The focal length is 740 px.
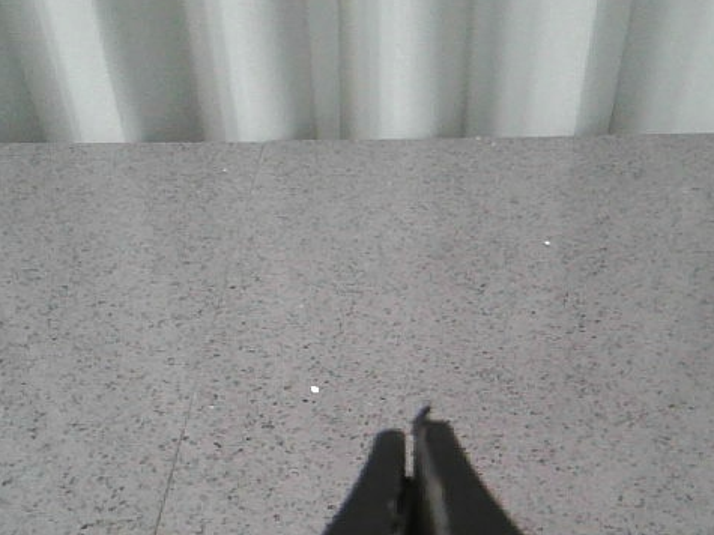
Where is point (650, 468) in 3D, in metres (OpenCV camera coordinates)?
(0.142, 0.097, 0.351)

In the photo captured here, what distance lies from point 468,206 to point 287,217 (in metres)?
0.135

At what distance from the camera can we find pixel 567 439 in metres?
0.367

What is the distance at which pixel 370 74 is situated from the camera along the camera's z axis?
0.632 meters

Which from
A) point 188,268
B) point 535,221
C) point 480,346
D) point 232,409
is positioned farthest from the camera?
point 535,221

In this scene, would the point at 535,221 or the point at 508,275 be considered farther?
the point at 535,221

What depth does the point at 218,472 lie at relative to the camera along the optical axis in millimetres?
359

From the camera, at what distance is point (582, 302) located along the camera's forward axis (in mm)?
455

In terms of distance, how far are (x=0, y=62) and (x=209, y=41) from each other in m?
0.180

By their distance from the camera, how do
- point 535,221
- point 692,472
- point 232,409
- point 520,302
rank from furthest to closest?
point 535,221 → point 520,302 → point 232,409 → point 692,472

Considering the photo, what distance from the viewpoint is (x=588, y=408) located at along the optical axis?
38.3 cm

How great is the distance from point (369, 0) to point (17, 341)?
0.362m

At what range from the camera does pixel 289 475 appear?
35.5cm

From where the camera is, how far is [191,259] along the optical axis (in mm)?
507

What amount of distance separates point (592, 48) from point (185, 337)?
0.409 m

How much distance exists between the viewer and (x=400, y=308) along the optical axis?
0.456m

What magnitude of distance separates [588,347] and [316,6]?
35.4 cm

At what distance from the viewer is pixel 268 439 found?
37.4cm

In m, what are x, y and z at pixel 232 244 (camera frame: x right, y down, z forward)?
(-0.086, -0.016, 0.521)

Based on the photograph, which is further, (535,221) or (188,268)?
(535,221)

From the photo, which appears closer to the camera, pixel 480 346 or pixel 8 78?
pixel 480 346

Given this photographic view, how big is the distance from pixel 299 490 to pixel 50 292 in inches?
9.08

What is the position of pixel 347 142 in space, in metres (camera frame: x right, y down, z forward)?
(-0.008, -0.109, 0.646)
